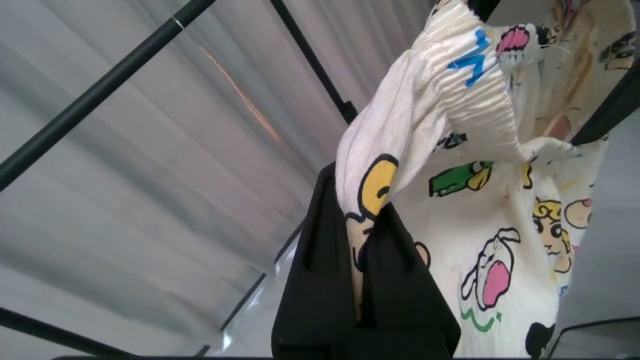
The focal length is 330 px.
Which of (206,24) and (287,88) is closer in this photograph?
(206,24)

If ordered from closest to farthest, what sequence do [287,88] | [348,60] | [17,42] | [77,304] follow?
1. [17,42]
2. [77,304]
3. [287,88]
4. [348,60]

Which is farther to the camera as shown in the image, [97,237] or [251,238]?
[251,238]

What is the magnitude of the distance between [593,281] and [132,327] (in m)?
1.585

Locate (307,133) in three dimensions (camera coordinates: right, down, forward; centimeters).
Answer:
(-4.8, -22.6, 153.3)

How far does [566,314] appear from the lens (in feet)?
2.983

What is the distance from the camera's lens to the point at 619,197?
3.379 feet

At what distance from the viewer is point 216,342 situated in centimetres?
147.2

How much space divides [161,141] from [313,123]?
0.676 m

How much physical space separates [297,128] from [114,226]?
825 mm

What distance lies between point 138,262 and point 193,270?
24.1cm

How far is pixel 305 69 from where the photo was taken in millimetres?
1452

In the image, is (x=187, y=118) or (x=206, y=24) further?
(x=187, y=118)

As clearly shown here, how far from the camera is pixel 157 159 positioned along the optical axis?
3.995 feet

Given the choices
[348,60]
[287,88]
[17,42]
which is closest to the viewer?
[17,42]

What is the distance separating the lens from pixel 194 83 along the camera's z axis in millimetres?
1220

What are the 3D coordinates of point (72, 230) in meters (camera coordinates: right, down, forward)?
(-0.825, 0.165, 1.083)

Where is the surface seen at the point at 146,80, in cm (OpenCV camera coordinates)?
(-59.5, -35.2, 112.2)

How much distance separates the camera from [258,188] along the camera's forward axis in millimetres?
1551

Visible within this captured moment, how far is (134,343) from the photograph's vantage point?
4.249 ft

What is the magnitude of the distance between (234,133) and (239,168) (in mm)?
163

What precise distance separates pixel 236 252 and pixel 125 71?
107.9 centimetres

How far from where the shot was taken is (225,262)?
1506mm
